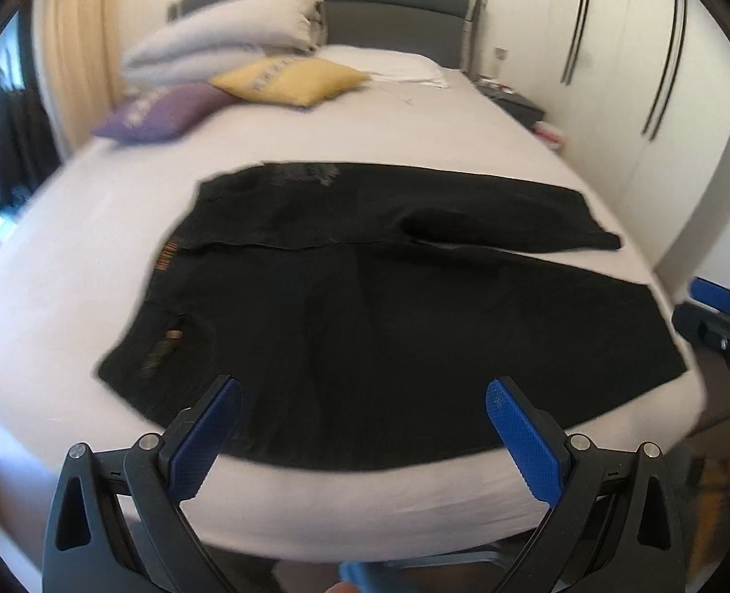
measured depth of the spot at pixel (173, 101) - 58.6 cm
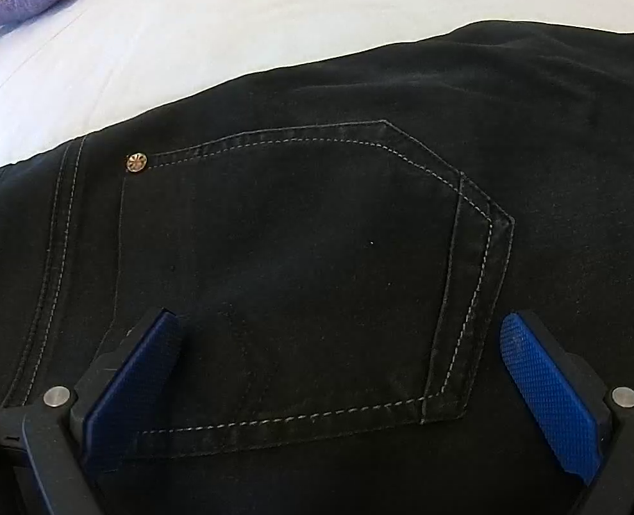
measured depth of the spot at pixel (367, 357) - 12.4 cm
